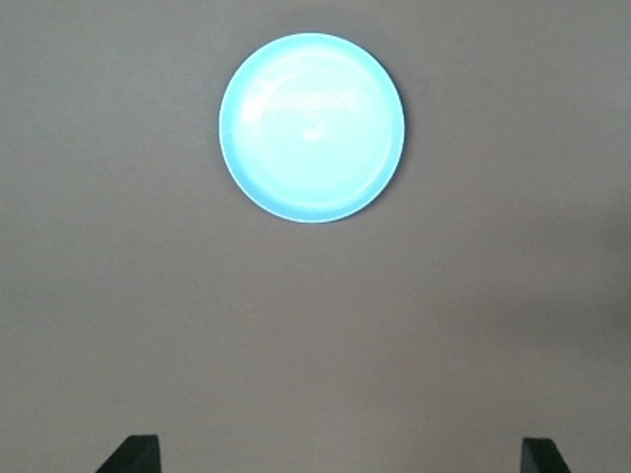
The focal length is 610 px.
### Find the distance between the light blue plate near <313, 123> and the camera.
61.2 centimeters

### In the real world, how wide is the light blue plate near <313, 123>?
18.3 centimeters

